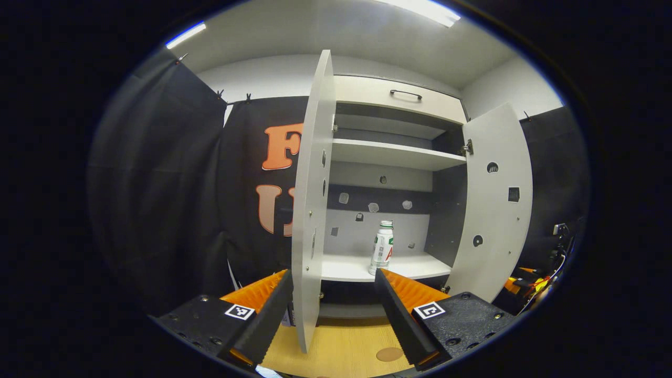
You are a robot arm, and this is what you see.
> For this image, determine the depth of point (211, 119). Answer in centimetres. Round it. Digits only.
72
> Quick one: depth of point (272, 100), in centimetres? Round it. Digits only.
93
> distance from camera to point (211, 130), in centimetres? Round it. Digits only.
73
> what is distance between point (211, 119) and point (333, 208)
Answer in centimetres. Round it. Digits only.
94
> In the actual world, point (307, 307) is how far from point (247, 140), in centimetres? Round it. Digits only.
101
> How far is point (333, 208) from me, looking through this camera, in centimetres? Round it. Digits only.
72
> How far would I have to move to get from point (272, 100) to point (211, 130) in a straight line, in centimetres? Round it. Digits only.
47
